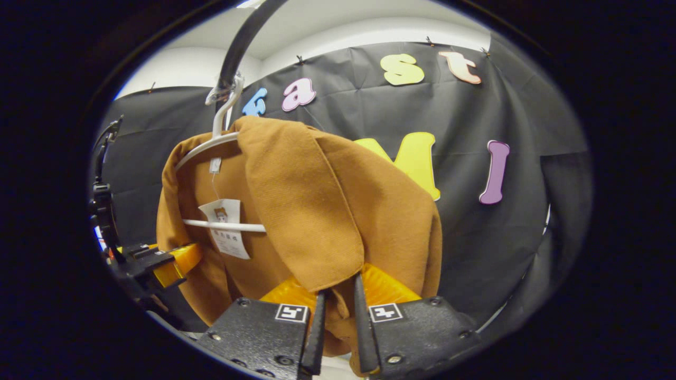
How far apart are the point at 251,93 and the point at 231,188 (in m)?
1.190

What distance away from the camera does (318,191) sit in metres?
0.114

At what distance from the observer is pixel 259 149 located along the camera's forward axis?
0.106m

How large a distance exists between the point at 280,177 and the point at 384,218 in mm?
79

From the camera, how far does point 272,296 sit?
0.079 meters

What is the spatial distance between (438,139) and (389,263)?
62.1cm

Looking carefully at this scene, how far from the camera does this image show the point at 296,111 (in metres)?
0.755

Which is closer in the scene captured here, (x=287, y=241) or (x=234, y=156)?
(x=287, y=241)

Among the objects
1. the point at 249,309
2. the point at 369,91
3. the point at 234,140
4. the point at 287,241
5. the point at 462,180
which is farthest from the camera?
the point at 369,91

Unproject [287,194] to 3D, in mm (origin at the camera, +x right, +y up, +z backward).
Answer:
(-34, 0, -107)

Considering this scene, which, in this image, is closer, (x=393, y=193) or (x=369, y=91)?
(x=393, y=193)

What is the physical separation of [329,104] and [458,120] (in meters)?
0.576

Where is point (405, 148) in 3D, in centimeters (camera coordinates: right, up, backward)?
(24.8, 19.4, -58.5)

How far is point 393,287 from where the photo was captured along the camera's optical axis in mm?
87

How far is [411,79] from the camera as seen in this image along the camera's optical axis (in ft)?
1.820

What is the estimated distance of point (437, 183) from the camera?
564 millimetres

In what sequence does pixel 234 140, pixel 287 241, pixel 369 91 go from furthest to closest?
pixel 369 91 > pixel 234 140 > pixel 287 241

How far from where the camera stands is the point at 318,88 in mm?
712

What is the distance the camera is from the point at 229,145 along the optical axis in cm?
13.6

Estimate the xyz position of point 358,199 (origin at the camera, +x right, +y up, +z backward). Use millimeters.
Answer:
(14, -4, -123)

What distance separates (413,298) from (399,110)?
0.722m

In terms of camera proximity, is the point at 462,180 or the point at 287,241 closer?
the point at 287,241

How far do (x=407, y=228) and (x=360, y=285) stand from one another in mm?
55
